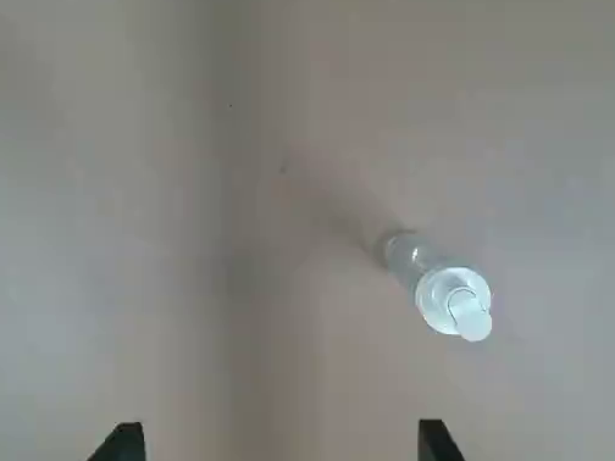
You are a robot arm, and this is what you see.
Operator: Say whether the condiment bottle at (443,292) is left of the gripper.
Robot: nope
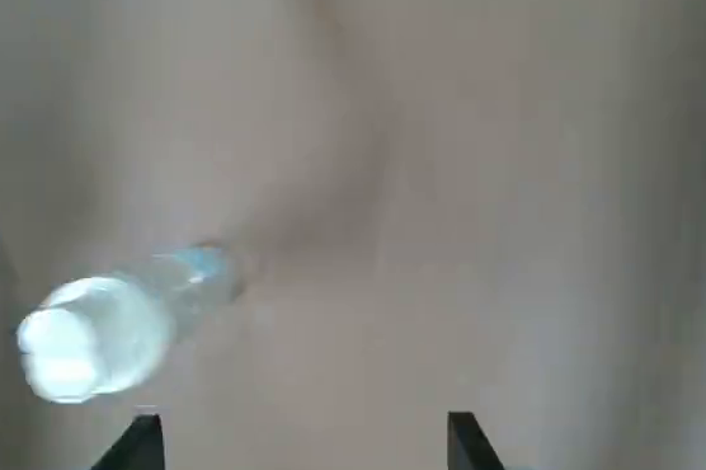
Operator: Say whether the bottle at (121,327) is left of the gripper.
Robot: yep
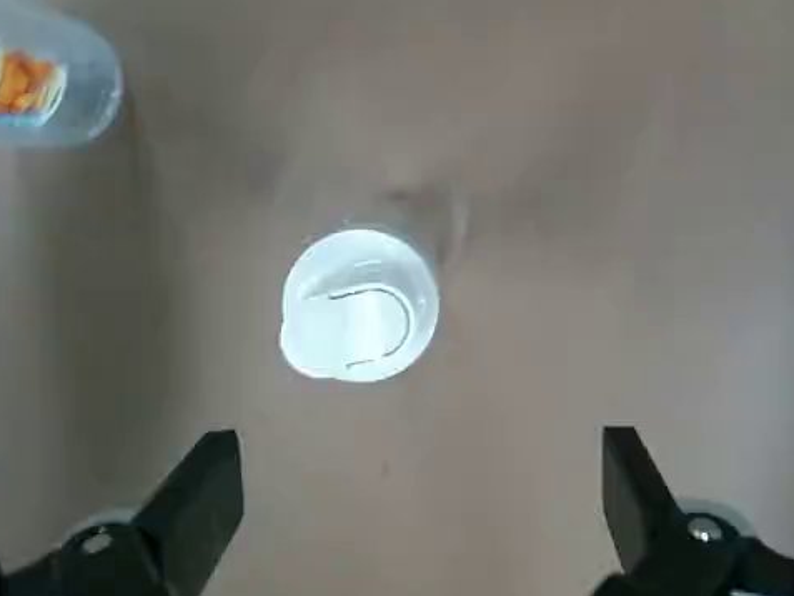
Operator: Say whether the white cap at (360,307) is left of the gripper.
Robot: yep
